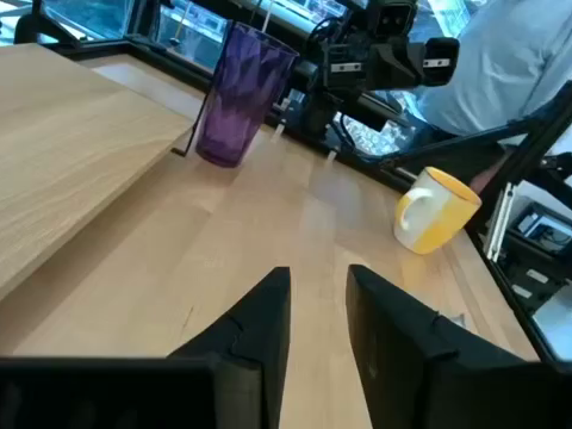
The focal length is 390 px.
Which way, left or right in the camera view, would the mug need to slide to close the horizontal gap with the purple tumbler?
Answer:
left
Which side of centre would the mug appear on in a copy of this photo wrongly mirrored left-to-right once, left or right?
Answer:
left
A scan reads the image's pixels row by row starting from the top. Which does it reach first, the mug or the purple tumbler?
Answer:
the purple tumbler
